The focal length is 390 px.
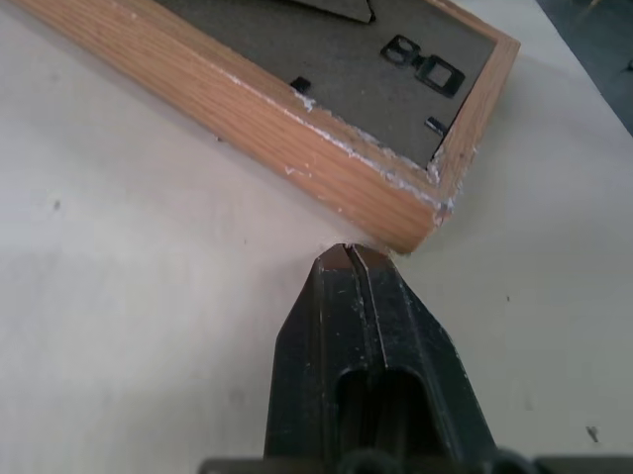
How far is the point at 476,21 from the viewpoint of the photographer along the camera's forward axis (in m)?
0.179

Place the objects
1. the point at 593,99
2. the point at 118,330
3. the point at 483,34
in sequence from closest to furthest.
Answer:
the point at 118,330 < the point at 483,34 < the point at 593,99

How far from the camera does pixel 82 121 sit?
0.356 ft

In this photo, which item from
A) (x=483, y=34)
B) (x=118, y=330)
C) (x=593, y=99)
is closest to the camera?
(x=118, y=330)

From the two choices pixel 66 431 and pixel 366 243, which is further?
pixel 366 243

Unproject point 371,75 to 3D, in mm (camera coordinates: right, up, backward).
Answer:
(17, 49, -118)

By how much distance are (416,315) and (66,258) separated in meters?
0.078

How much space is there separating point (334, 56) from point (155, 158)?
0.202 feet

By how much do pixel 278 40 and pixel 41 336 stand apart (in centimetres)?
9.8

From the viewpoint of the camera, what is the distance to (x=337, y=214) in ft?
0.366

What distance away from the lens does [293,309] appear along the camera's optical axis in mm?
74

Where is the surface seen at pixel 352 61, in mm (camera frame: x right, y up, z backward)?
(11, 54, -120)

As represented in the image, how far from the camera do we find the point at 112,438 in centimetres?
7.4

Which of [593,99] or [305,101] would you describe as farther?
[593,99]

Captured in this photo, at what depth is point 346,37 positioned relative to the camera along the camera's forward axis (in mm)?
130

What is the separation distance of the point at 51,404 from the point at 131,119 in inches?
3.03

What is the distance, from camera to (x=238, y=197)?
0.359 feet

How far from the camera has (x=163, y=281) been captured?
92mm

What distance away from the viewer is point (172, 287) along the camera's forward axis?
9.2cm

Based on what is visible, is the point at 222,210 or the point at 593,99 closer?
the point at 222,210

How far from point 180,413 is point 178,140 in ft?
0.244

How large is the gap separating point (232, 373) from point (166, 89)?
3.23 inches

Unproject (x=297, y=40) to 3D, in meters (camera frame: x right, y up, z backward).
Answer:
(-0.006, 0.060, -0.119)
